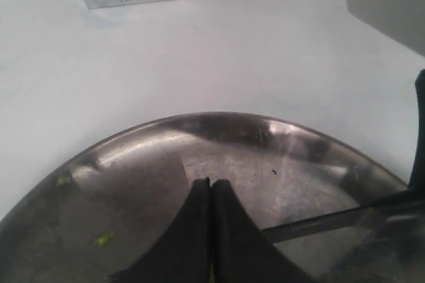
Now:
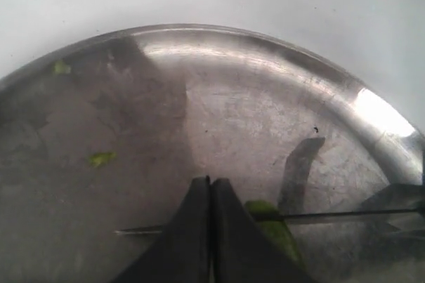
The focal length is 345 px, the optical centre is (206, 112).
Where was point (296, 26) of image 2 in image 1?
[247, 106]
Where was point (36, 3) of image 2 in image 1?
[44, 152]
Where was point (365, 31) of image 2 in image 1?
[307, 93]
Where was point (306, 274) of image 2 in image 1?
on the gripper
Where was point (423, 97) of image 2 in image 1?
[371, 132]
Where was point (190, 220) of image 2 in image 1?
on the gripper
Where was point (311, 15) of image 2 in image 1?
[258, 93]
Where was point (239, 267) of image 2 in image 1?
on the gripper
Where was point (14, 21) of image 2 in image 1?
[30, 171]
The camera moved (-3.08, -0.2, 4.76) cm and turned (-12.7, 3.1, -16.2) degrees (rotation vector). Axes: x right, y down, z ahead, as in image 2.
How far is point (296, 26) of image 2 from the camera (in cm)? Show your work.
In image 1: (247, 106)
Lens distortion: small
Corrected for the turn = (247, 106) rotated by (12.7, -3.1, 16.2) degrees = (240, 39)
Disparity in x = 240 - 296 = -56 px
Pixels from centre = 240 - 206 = 34 px
Depth = (focal length * move right - pixels from centre * move ahead) / disparity = (345 * (-3.08) - 34 * 4.76) / (-56) = (-1062.6 - 161.84) / (-56) = -1224.44 / (-56) = 21.9 cm
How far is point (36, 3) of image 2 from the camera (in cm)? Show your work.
In image 1: (44, 152)
Lens distortion: small
Corrected for the turn = (44, 152) rotated by (12.7, -3.1, 16.2) degrees = (24, 25)
Disparity in y = 25 - 3 = 22 px
Pixels from centre = 25 - 112 = -87 px
Depth = (focal length * move down - pixels from centre * move ahead) / disparity = (345 * (-0.2) - (-87) * 4.76) / 22 = (-69 - (-414.12)) / 22 = 345.12 / 22 = 15.7 cm
